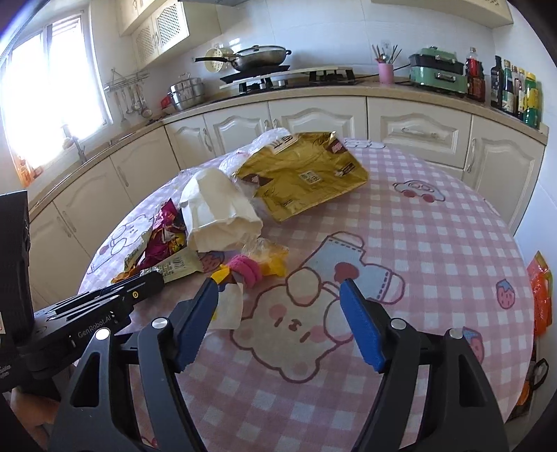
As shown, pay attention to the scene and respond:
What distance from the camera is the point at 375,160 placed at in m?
0.30

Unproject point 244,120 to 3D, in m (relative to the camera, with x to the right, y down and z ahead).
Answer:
(-0.159, -0.503, 0.923)

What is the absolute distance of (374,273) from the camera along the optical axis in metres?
0.16

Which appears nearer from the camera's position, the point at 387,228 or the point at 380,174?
the point at 387,228

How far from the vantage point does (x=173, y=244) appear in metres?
0.21

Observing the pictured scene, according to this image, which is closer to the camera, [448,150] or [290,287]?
[290,287]

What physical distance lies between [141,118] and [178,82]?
1.685 ft

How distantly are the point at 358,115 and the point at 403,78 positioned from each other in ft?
1.89

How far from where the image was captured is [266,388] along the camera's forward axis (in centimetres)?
10.5

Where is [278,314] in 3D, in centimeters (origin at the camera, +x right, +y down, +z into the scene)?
(0.1, 6.4, 14.7)

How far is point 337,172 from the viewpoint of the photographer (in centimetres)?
24.0

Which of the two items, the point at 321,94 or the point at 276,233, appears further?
the point at 321,94

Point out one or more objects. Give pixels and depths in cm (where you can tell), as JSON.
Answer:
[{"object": "yellow wrapper", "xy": [272, 261], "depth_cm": 17.0}, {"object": "pink band", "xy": [247, 269]}]

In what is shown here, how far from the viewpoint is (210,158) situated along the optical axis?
1194mm

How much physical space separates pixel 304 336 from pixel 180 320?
0.09 meters

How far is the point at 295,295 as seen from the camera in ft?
0.52

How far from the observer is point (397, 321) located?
0.234 feet

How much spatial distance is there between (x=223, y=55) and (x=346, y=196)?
1065 millimetres
